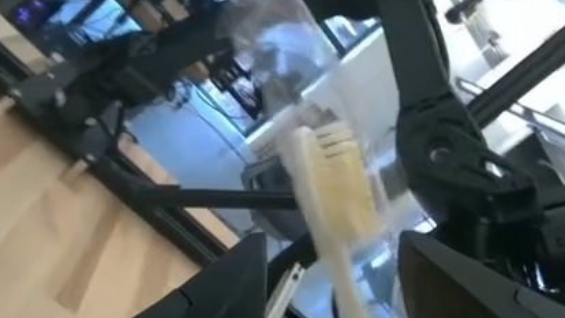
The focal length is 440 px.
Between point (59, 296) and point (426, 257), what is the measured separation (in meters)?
0.392

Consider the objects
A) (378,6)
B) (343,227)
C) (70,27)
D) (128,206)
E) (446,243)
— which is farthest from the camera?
(70,27)

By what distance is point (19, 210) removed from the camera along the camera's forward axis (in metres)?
0.424

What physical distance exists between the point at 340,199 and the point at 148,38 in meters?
0.448

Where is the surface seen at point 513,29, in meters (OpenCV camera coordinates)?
(2.112, -1.183, 3.951)

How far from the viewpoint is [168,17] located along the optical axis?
5.825 ft

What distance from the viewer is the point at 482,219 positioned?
0.253m

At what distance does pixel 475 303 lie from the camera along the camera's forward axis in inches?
2.70

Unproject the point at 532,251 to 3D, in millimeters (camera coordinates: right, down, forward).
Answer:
(140, 52, 240)

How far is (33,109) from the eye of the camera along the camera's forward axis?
0.523m

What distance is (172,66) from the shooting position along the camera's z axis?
1.692 feet

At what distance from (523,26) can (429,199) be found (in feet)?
14.064

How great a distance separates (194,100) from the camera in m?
4.153

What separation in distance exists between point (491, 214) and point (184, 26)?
375mm

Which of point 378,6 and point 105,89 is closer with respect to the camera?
point 378,6

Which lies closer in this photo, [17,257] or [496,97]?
[17,257]

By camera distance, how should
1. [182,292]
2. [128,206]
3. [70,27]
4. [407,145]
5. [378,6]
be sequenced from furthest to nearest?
[70,27] → [128,206] → [378,6] → [407,145] → [182,292]

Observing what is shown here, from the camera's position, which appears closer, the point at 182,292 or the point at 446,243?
the point at 182,292

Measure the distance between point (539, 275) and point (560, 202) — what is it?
43 millimetres

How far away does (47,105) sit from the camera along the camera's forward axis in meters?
0.540

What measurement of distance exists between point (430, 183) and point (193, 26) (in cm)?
33.0

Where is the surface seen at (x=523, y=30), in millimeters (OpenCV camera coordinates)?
(2159, -1149, 3873)

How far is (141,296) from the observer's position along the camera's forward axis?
1.589ft
